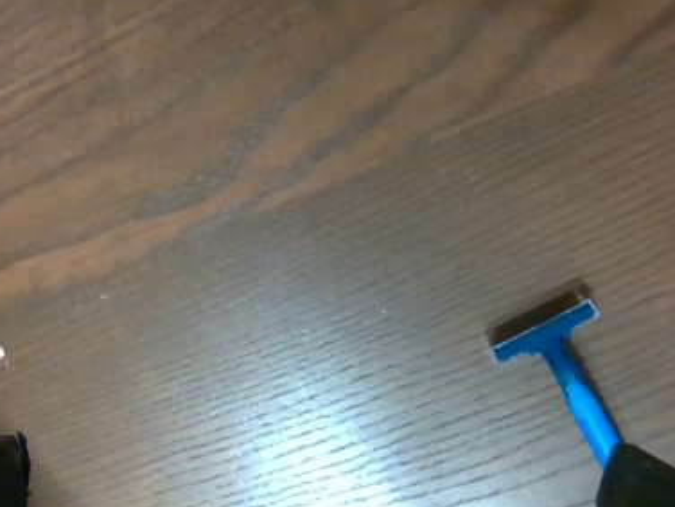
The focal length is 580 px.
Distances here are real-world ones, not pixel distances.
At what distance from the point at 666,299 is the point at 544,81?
96mm

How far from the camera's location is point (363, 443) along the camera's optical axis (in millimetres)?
252

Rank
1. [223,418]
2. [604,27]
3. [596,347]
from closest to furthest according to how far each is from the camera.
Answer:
[604,27] < [596,347] < [223,418]

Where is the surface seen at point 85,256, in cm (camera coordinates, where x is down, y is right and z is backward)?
(0.1, -11.0, -24.9)

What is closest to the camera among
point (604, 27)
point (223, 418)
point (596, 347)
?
point (604, 27)

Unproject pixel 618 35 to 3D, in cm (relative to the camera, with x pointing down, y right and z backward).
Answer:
(-7.8, 10.0, -21.5)

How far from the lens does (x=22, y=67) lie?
0.237 meters

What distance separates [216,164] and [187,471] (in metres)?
0.141

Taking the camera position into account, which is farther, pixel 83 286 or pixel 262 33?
pixel 83 286

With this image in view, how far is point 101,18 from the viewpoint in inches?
9.06

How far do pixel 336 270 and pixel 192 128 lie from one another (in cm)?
8.2

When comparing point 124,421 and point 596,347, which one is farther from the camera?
point 124,421

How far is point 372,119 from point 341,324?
83 millimetres

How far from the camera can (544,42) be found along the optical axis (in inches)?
8.57

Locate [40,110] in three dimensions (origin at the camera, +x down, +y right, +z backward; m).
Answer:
(-0.060, -0.124, -0.239)

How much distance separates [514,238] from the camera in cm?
23.1

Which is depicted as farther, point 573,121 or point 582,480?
point 582,480

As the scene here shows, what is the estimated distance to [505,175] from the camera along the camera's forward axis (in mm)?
227

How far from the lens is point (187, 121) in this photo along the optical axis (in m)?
0.234

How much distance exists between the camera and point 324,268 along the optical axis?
0.240 meters

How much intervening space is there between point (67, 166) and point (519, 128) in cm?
18.4

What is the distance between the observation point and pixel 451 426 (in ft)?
0.811

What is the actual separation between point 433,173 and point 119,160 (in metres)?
0.129
